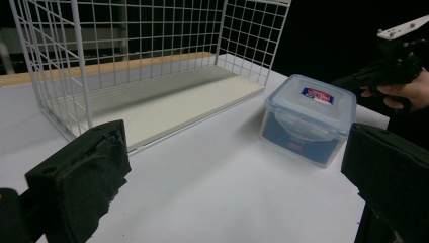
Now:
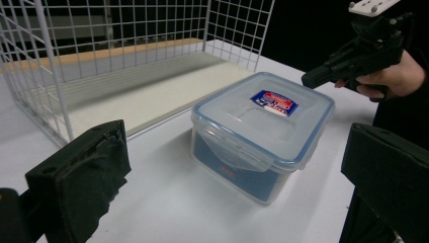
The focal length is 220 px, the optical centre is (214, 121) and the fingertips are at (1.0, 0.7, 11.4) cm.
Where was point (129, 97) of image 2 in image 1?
[145, 107]
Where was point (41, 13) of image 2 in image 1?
[80, 31]
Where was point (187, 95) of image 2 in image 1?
[200, 107]
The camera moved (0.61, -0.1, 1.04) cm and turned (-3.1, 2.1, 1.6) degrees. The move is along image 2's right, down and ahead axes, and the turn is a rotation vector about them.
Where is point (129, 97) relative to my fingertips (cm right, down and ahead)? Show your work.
Match in image 1: (145, 107)
Lens distortion: small
With the camera's turn undone = (145, 107) rotated by (3.1, -2.1, -1.6) degrees = (135, 97)
Shift in x = 135 - 129 = 6 px, too small to triangulate
Depth ≈ 32.9 cm
Right of the camera = (x - centre x) × depth / focal length = (129 - 214) × 32.9 / 220 = -12.7 cm
Down from the camera = (y - centre y) × depth / focal length = (97 - 121) × 32.9 / 220 = -3.6 cm
From the fingertips = (right, down, depth) - fingertips = (-12.7, -3.6, 32.9) - (1.0, 0.7, 11.4) = (-13.7, -4.3, 21.5) cm
Between the fingers? no
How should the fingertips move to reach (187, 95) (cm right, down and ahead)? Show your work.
Match in image 1: (200, 107)
Lens distortion: small
With the camera's turn undone = (200, 107) rotated by (3.1, -2.1, -1.6) degrees = (191, 95)
Shift in x = 191 - 187 = 4 px, too small to triangulate
Depth ≈ 36.4 cm
Right of the camera = (x - centre x) × depth / focal length = (187 - 214) × 36.4 / 220 = -4.5 cm
Down from the camera = (y - centre y) × depth / focal length = (95 - 121) × 36.4 / 220 = -4.3 cm
From the fingertips = (right, down, depth) - fingertips = (-4.5, -4.3, 36.4) - (1.0, 0.7, 11.4) = (-5.5, -5.0, 25.0) cm
Between the fingers? no
